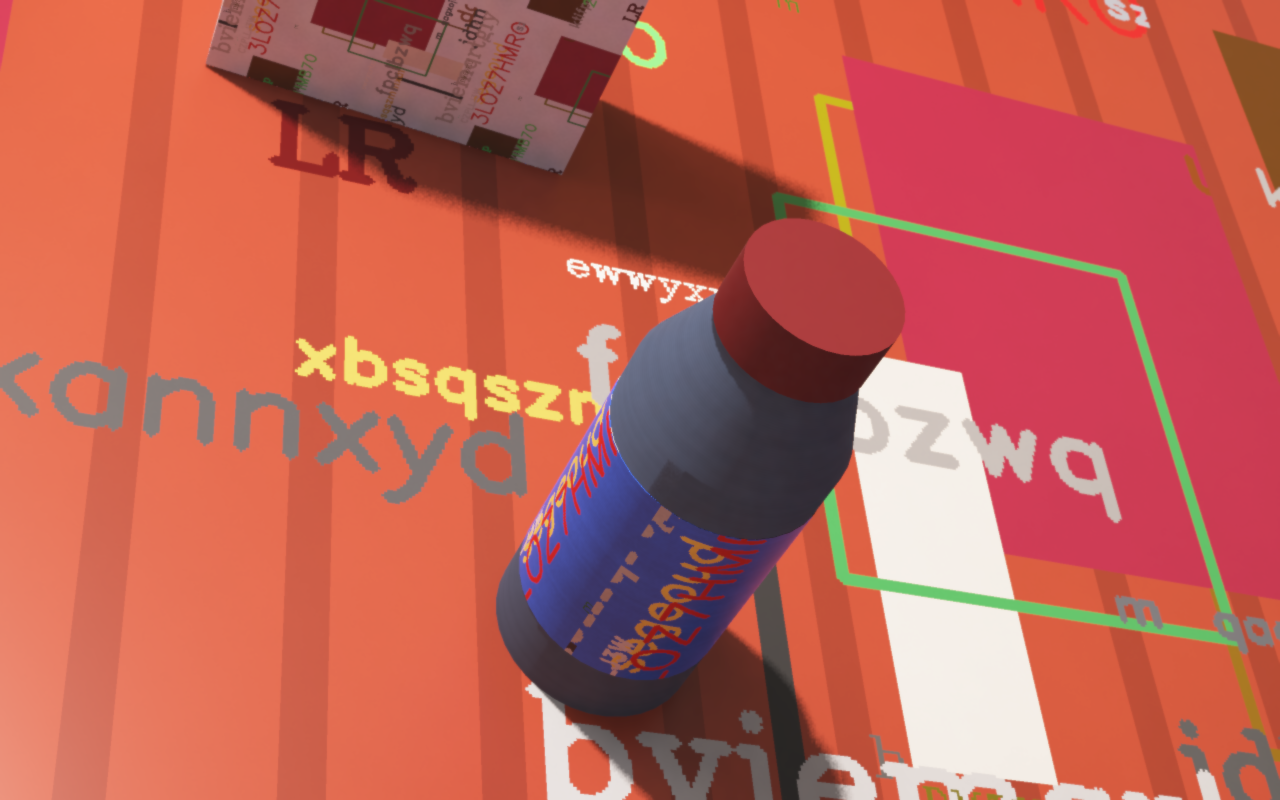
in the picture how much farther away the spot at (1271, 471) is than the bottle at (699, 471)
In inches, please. 7.3 inches
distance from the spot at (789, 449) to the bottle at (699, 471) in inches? 0.6 inches
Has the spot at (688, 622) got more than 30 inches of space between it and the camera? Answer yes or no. no
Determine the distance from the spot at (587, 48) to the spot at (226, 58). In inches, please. 3.4 inches
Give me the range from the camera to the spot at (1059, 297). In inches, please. 21.0 inches
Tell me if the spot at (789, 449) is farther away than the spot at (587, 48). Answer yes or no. no
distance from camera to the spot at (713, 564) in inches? 13.9 inches
